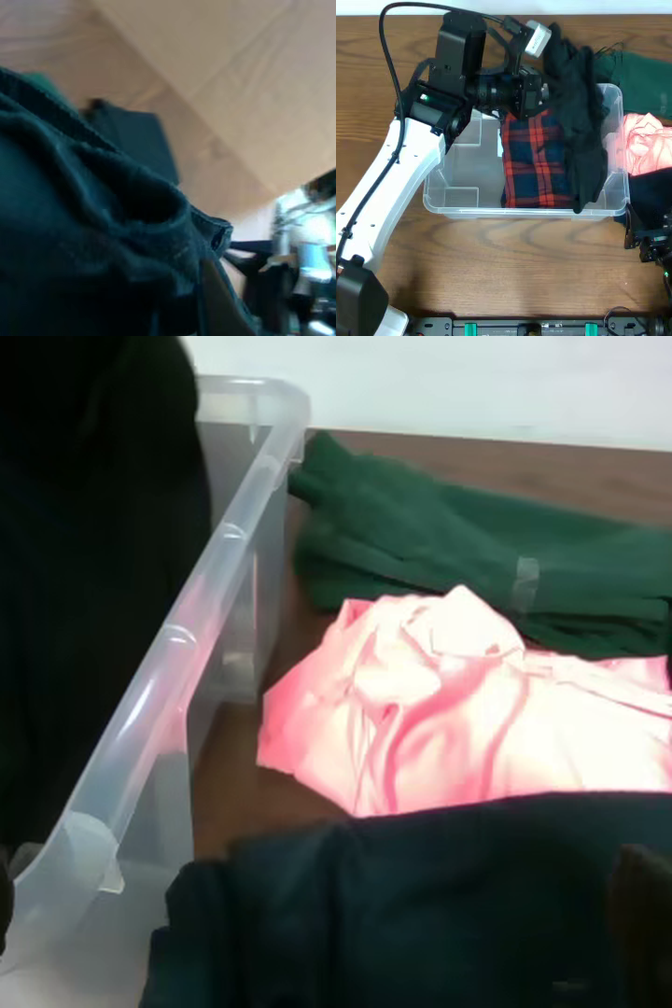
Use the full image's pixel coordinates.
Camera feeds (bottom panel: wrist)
<question>For the gripper to line up with the dark navy garment at pixel column 501, row 898, what vertical move in the gripper's frame is needed?</question>
<answer>I'd say 6.9 cm down.</answer>
<question>In the photo, does the dark navy garment at pixel column 501, row 898 appear to the left of the hand?</question>
<answer>No</answer>
<question>The dark navy garment at pixel column 501, row 898 is how far from the camera?</question>
<answer>I'd estimate 18.4 cm.</answer>
